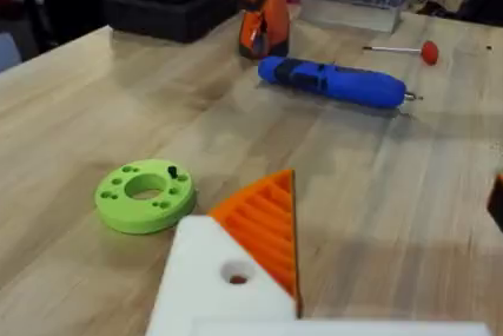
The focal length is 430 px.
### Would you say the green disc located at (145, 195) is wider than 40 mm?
yes

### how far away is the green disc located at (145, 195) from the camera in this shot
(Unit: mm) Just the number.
420

